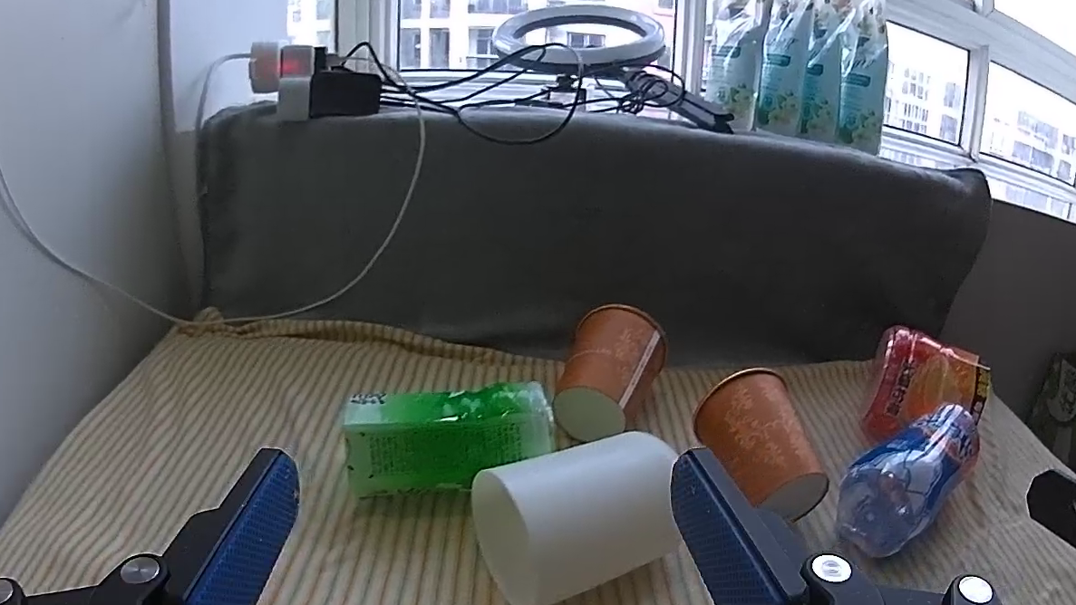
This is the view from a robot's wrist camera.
Would a hand coming straight in from the right edge of the frame pass the orange pack at (x=917, y=379)'s horizontal position before reaching the white cup's?
Answer:
yes
Suppose someone pokes the orange pack at (x=917, y=379) so it slides right in the picture; does it go toward the centre or away from the centre of the frame?
Answer:
away from the centre
Scanning the image like a line of Arabic text, which would you come to first, the green packet at (x=446, y=437) or the blue bottle pack at (x=907, y=486)?
Answer:
the blue bottle pack
Suppose the blue bottle pack at (x=907, y=486) is pushed on its right side, camera view. Does it slide toward the white cup?
Answer:
yes
